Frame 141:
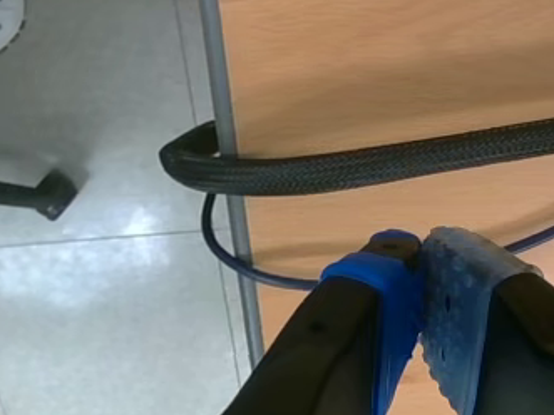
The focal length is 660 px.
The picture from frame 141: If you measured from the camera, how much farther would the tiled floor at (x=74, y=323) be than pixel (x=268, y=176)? 35.0 inches
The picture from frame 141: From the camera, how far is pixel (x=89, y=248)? 43.4 inches
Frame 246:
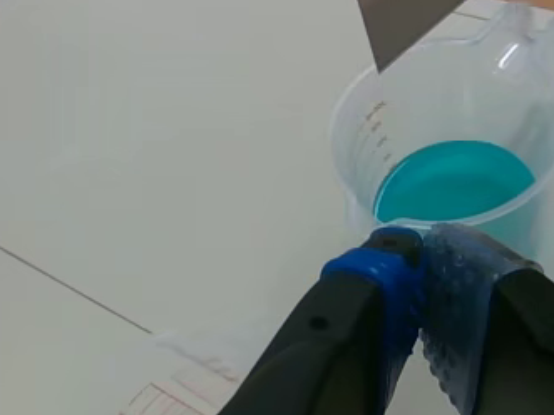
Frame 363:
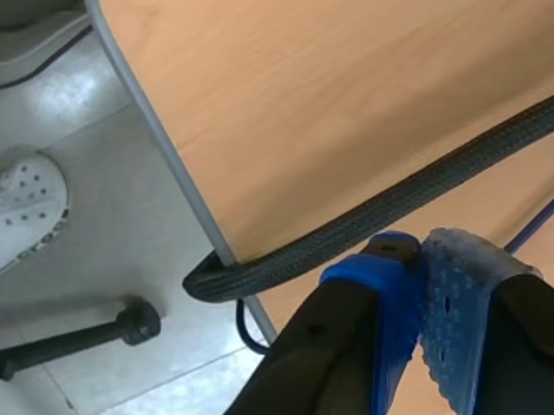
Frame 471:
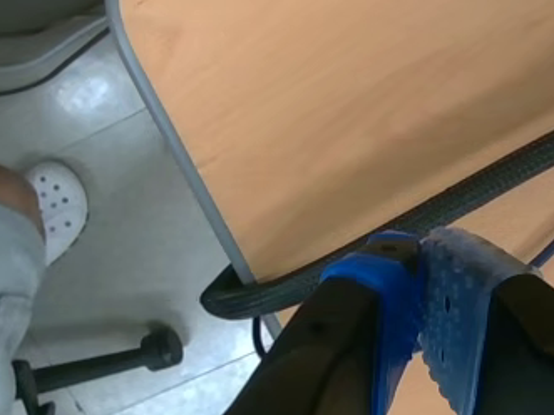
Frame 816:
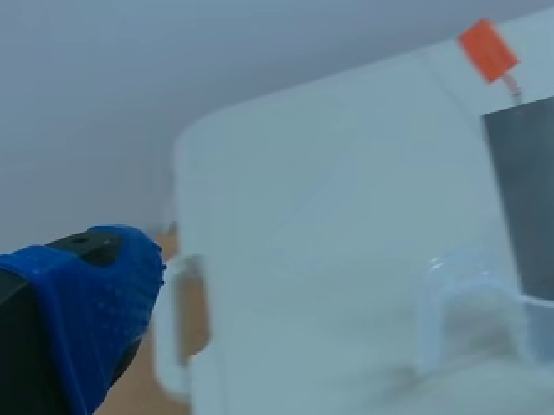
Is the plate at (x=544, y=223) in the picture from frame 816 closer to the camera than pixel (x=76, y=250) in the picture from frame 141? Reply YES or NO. YES
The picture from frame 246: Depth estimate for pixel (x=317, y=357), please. 3.3 inches
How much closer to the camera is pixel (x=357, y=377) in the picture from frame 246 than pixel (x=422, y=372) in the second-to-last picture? 9.3 inches
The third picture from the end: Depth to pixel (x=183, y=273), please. 43.1 inches
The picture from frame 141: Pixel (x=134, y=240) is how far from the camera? 42.9 inches
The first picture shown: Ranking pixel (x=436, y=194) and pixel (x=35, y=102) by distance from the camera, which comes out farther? pixel (x=35, y=102)
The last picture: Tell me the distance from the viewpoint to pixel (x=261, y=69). 32.5 inches
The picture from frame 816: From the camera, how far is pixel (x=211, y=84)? 32.7 inches
